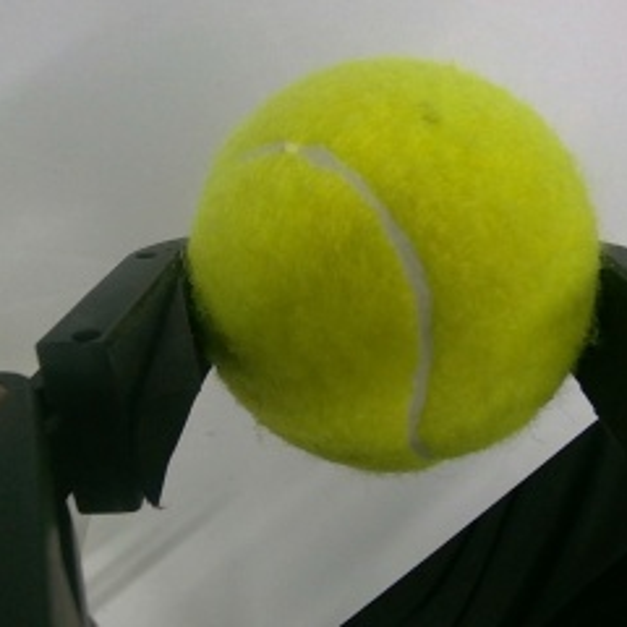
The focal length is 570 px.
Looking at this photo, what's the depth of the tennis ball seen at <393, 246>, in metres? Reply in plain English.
It's roughly 0.081 m from the lens.

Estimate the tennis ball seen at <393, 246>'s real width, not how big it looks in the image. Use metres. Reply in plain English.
That'd be about 0.069 m.

